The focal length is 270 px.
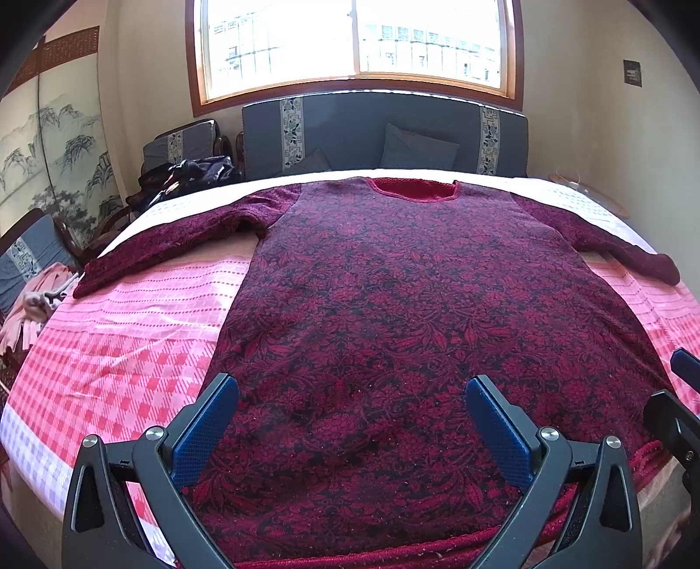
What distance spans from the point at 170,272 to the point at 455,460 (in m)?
0.32

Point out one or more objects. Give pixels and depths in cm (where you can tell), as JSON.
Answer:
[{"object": "grey headboard", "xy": [385, 131], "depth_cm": 97.4}, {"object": "dark red floral sweater", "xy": [394, 315], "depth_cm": 17.8}, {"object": "pink checked cover", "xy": [110, 350]}]

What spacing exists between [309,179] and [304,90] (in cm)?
91.8

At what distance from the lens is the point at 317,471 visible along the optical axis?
4.16 inches

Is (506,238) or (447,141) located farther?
(447,141)

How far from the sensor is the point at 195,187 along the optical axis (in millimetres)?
718

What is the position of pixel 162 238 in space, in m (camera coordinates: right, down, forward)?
(-0.259, -0.078, 0.299)

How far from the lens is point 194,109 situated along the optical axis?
0.96 meters

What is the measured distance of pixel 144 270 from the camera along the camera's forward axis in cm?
26.6

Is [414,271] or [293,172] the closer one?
[414,271]

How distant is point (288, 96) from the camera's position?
99.4 cm

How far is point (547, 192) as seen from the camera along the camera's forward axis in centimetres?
45.2

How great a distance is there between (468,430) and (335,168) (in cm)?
116.1

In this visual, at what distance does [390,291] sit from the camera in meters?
0.20

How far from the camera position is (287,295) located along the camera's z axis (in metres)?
0.20

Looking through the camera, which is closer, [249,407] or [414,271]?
[249,407]

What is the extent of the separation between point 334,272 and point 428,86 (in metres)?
1.28

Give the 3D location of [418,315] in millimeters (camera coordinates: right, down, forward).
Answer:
(47, 14, 175)
